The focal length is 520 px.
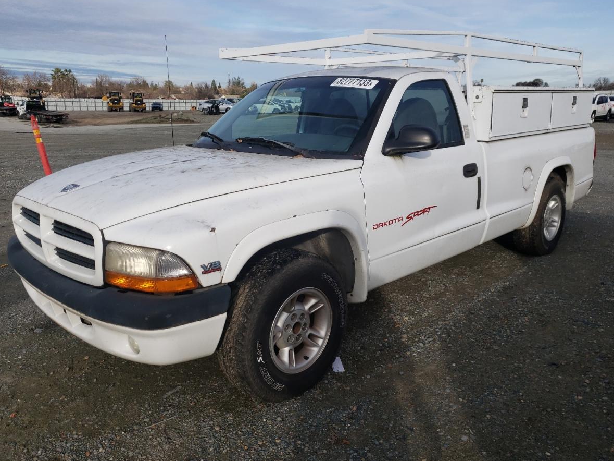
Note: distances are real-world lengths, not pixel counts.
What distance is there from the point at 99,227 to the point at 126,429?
1.10 metres

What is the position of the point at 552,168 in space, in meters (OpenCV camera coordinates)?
(2.40, -0.61, 5.04)

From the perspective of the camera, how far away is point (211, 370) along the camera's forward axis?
132 inches

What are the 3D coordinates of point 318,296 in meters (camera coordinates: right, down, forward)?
(0.07, 0.38, 3.00)

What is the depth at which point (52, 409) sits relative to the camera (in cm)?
293

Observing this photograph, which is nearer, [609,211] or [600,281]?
[600,281]

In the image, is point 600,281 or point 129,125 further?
point 129,125

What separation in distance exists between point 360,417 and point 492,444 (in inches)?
26.9

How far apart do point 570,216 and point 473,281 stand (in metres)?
3.32

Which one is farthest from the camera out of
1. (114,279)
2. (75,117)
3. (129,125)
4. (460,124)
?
(75,117)

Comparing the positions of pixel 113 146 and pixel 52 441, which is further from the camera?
pixel 113 146

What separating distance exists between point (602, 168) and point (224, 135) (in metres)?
11.2

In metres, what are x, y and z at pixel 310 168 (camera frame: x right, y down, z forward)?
(0.02, -0.37, 3.07)

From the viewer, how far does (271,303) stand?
2.67 m

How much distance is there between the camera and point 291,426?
278cm

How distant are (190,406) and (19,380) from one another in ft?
3.69

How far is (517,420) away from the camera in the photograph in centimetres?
277

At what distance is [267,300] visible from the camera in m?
2.64

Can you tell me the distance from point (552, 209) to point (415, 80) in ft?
8.30

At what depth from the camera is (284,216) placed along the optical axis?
277 centimetres

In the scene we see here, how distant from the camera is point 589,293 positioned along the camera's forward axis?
443 cm

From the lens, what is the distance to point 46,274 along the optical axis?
291 centimetres

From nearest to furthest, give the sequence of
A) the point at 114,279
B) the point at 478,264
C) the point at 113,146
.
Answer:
the point at 114,279 < the point at 478,264 < the point at 113,146
